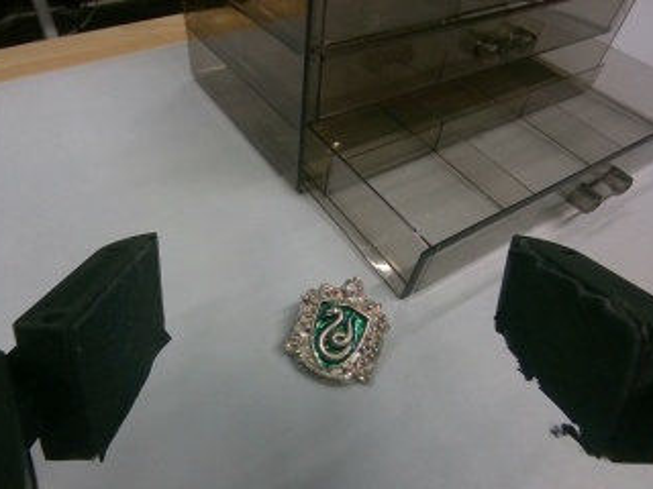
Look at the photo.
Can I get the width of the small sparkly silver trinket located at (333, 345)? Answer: Around 1.3 inches, I'd say.
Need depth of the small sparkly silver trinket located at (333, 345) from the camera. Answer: Somewhere near 6.2 inches.
